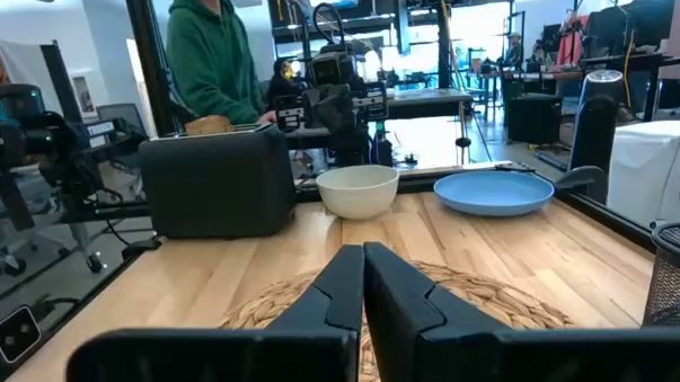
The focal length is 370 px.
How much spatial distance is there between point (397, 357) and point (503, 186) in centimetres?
72.1

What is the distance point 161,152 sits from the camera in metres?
0.579

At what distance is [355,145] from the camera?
2.409 feet

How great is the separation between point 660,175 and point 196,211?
9.316 ft

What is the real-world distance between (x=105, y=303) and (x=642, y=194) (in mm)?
2941

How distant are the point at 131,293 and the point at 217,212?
17.6cm

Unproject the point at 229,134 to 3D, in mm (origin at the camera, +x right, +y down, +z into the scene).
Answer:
(-174, -89, 572)

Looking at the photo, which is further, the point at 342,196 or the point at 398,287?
the point at 342,196

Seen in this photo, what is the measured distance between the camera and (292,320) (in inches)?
2.42

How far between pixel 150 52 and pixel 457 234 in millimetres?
640

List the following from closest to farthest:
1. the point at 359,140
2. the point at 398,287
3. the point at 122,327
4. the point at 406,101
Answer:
the point at 398,287 → the point at 122,327 → the point at 359,140 → the point at 406,101

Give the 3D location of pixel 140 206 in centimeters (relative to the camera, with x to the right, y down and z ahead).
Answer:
(-43.7, 3.5, 78.8)

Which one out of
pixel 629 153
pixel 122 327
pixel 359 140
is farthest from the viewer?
pixel 629 153

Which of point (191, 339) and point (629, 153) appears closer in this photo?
point (191, 339)

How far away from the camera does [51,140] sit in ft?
2.207

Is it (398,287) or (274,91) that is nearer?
(398,287)

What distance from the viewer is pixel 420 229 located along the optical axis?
1.966 ft

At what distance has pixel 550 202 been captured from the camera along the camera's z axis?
2.152 feet

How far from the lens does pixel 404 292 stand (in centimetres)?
7.3

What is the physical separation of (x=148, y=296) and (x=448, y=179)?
0.569 m

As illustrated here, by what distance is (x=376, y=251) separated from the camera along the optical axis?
0.097 m

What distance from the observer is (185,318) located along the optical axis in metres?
0.418

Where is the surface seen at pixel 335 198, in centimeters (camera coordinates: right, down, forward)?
(-0.8, 1.4, 63.3)
